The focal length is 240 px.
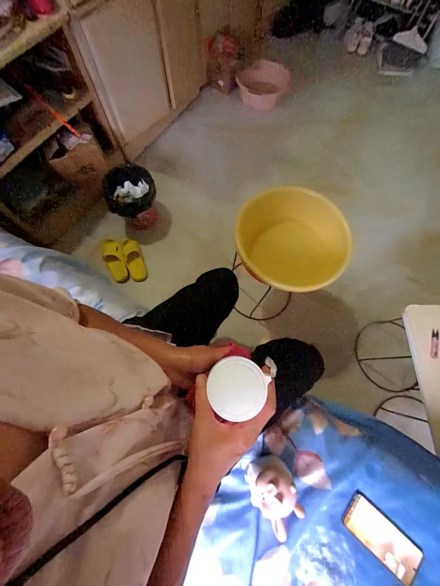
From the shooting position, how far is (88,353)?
273mm

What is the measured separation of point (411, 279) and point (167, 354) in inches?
56.22

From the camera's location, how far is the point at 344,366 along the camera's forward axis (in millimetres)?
1216

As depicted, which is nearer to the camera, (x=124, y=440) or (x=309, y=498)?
(x=124, y=440)

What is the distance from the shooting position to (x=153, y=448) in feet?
0.893

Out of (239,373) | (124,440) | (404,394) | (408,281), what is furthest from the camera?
(408,281)

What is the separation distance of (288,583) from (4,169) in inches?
60.26

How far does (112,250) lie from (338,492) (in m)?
1.313

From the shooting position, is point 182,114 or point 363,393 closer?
point 363,393

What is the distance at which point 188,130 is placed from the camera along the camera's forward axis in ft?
4.584

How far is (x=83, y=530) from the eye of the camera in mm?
180

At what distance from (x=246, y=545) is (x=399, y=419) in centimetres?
87.2

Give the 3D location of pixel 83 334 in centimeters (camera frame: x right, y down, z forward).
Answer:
(-16.4, 5.0, 29.1)

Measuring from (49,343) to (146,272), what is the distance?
111.3cm

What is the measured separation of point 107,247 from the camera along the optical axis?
4.235 ft

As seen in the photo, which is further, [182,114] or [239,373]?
[182,114]

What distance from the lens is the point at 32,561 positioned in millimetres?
151

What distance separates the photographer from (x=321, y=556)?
49.9cm

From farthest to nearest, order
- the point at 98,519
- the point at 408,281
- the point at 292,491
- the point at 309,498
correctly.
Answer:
the point at 408,281 > the point at 309,498 > the point at 292,491 > the point at 98,519

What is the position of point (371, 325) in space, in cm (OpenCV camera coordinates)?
(77.1, 16.4, 122.6)

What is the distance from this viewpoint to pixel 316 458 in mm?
565

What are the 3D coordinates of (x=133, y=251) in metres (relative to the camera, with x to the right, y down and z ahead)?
(-0.468, -0.222, 1.304)

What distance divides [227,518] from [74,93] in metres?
1.568
